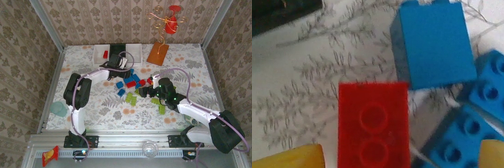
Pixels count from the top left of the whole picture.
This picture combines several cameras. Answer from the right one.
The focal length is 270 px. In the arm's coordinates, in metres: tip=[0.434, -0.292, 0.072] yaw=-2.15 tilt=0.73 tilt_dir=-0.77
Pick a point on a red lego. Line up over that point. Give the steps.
Red lego: at (373, 136)
Going straight down, the gripper lands at: (390, 149)
Error right in the picture ≈ -0.007 m
Error up in the picture ≈ 0.006 m
Picture right, in the arm's axes = (cos(yaw), sin(yaw)) = (cos(-2.15), sin(-2.15)) = (-0.547, -0.837)
Picture up, in the arm's axes = (-sin(yaw), cos(yaw)) = (0.837, -0.547)
Move = error right * picture right + error up * picture up = -0.007 * (-0.547, -0.837) + 0.006 * (0.837, -0.547) = (0.009, 0.003) m
Goal = tip + move = (0.434, -0.292) + (0.009, 0.003) = (0.443, -0.289) m
Distance to move = sqrt(0.009^2 + 0.003^2) = 0.009 m
Already lined up (within 0.02 m)? 0.009 < 0.02, so yes
